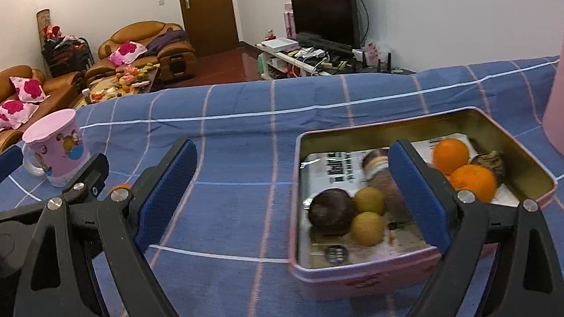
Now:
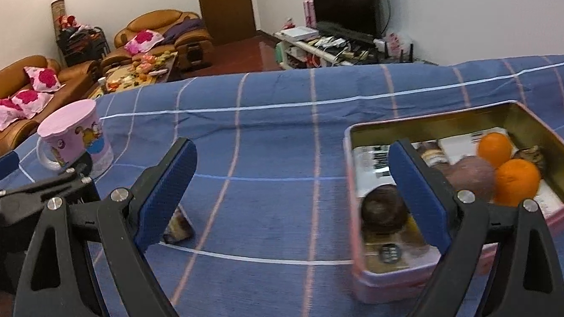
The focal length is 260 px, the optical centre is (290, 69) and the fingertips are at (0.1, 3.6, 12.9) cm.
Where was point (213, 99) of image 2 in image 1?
[181, 109]
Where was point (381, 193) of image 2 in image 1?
[326, 196]
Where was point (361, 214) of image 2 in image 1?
[307, 217]
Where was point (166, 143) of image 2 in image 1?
[140, 151]
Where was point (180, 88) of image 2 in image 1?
[152, 99]
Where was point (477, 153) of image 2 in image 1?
[433, 159]
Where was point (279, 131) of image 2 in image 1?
[240, 139]
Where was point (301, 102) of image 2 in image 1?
[260, 112]
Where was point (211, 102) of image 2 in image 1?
[180, 112]
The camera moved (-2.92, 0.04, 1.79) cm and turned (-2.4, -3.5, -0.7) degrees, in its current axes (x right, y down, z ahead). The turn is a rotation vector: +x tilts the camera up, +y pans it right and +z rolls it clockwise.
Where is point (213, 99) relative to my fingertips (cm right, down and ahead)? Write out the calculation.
Match in image 1: (181, 109)
Lens distortion: too large to triangulate
Depth by eye: about 31.9 cm
Right of the camera: about -9.9 cm
Down from the camera: about 3.8 cm
Offset = (right, down, depth) - fingertips = (-9.9, 3.8, 31.9) - (0.1, 3.6, 12.9) = (-10.0, 0.2, 19.0) cm
Would the fingertips close on that exact spot? no
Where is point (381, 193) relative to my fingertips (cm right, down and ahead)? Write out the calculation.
Match in image 1: (326, 196)
Lens distortion: too large to triangulate
Depth by eye: about 16.8 cm
Right of the camera: about 6.7 cm
Down from the camera: about 9.2 cm
Offset = (right, down, depth) - fingertips = (6.7, 9.2, 16.8) - (0.1, 3.6, 12.9) = (6.6, 5.6, 3.9) cm
Would the fingertips close on that exact spot? no
